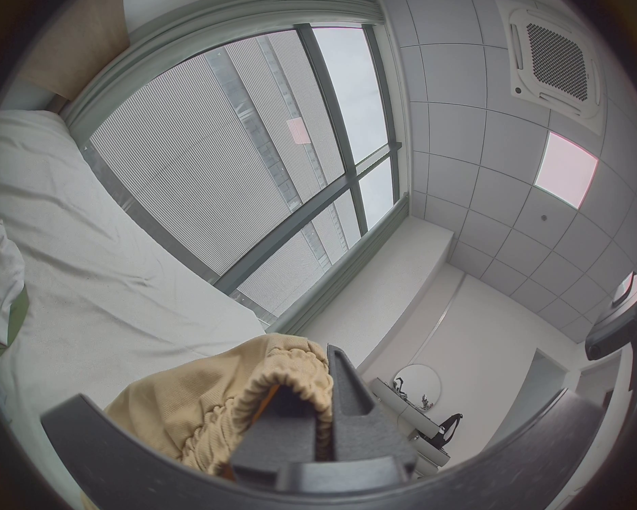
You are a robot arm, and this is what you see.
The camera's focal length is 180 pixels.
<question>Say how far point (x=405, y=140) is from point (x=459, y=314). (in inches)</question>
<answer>I get 98.3 in.</answer>
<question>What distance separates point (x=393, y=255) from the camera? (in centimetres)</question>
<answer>The camera is 227.4 cm from point (x=393, y=255).</answer>
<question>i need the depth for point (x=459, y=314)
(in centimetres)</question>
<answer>207.2 cm, roughly.</answer>
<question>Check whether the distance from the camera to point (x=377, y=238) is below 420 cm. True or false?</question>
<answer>True.</answer>
